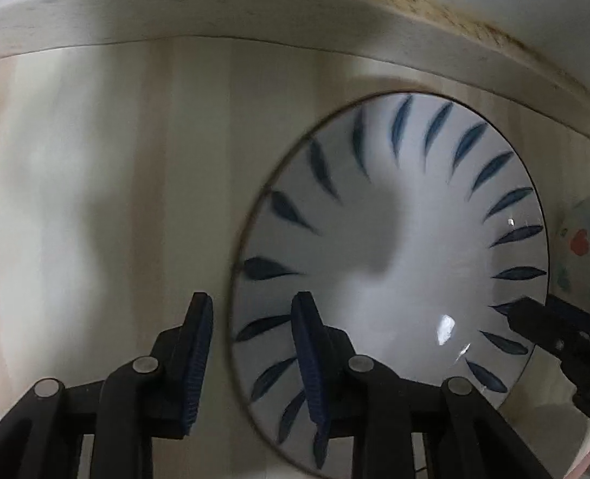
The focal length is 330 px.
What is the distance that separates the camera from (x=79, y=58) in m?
0.102

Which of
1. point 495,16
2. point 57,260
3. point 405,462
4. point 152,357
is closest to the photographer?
point 405,462

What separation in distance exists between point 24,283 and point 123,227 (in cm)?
5.1

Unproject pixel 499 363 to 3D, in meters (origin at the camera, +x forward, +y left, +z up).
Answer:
(0.156, -0.120, -0.073)

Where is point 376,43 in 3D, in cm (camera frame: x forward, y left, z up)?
(13.7, -4.2, 9.3)

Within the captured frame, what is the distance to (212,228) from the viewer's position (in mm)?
121

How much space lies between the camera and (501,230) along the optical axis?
16.2 centimetres

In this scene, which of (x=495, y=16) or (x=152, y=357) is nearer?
(x=152, y=357)

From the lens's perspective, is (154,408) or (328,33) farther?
(328,33)

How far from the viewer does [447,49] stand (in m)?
0.141

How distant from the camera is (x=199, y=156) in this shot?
11.9 centimetres

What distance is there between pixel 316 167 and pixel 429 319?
0.098 meters

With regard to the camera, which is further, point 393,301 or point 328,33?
point 393,301

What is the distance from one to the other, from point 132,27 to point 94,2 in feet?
0.073

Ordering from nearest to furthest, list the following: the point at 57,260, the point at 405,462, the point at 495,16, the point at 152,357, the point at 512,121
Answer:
1. the point at 405,462
2. the point at 152,357
3. the point at 57,260
4. the point at 495,16
5. the point at 512,121

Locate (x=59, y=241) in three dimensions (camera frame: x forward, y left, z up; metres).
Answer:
(0.103, 0.088, -0.003)

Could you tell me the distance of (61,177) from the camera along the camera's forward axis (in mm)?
102

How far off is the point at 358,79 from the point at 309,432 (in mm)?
160

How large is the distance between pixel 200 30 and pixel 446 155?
0.416 feet

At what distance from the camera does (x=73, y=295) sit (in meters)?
0.105

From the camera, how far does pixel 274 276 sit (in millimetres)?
127

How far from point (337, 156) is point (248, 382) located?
97mm

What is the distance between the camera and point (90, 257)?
0.107 meters
